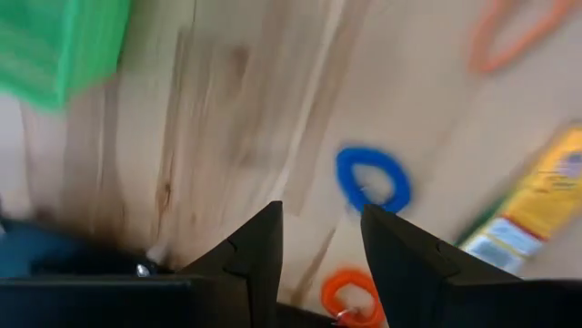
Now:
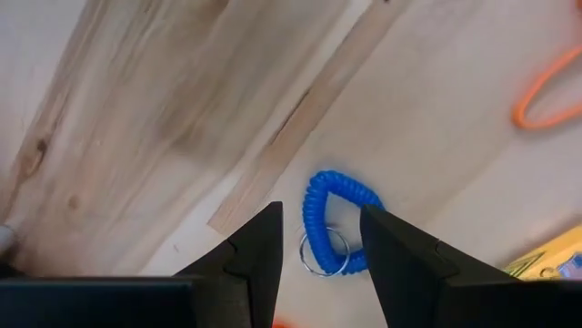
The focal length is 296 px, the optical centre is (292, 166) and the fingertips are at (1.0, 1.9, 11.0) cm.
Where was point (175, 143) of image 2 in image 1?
[242, 162]
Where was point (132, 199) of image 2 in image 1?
[226, 207]
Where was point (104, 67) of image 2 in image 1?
[188, 129]
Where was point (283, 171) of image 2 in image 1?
[317, 157]
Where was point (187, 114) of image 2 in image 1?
[244, 141]
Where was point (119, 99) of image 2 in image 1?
[202, 145]
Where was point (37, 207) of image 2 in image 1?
[173, 228]
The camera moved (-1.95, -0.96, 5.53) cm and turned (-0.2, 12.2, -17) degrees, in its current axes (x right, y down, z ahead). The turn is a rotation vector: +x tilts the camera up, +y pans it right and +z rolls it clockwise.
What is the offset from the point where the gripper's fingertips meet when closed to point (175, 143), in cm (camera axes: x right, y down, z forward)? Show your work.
In image 1: (242, 162)
Lens distortion: small
With the camera's turn undone = (242, 162) rotated by (0.2, -12.2, 17) degrees = (178, 136)
Shift in y = 136 − 143 = -7 px, too small to triangulate
Depth by eye ≈ 13.3 cm
Right of the camera = (x − centre x) × depth / focal length = (175 − 292) × 13.3 / 296 = -5.3 cm
Down from the camera = (y − centre y) × depth / focal length = (143 − 166) × 13.3 / 296 = -1.0 cm
From the fingertips = (right, down, depth) − fingertips = (-5.3, -1.0, 13.3) − (1.0, 1.9, 11.0) = (-6.3, -2.9, 2.3) cm
Between the fingers? no
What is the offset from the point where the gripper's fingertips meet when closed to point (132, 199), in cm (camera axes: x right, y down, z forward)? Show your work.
In image 1: (226, 207)
Lens distortion: small, but the point shifts too little to triangulate reliably
Depth by eye ≈ 14.3 cm
Right of the camera = (x − centre x) × depth / focal length = (132 − 292) × 14.3 / 296 = -7.7 cm
Down from the camera = (y − centre y) × depth / focal length = (199 − 166) × 14.3 / 296 = 1.6 cm
From the fingertips = (right, down, depth) − fingertips = (-7.7, 1.6, 14.3) − (1.0, 1.9, 11.0) = (-8.7, -0.3, 3.3) cm
Between the fingers? no
